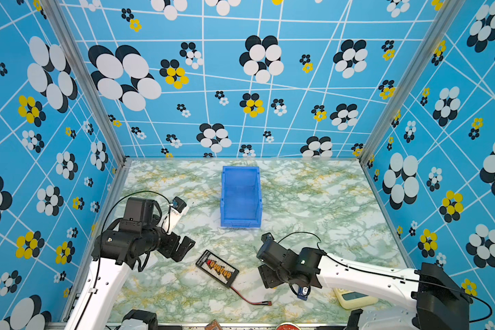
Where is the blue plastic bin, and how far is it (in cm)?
(241, 194), 109.5 cm
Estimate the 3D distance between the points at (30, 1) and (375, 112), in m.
1.238
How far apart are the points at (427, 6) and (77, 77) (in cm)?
116.6
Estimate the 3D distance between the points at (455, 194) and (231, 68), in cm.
83.4
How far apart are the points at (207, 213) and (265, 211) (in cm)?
23.9
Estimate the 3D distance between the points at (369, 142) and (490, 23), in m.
0.566
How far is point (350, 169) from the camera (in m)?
1.184
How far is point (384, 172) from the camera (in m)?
1.099
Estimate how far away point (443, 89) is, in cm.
80.8
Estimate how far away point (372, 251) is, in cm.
92.5
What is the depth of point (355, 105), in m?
1.041
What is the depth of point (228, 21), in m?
0.809
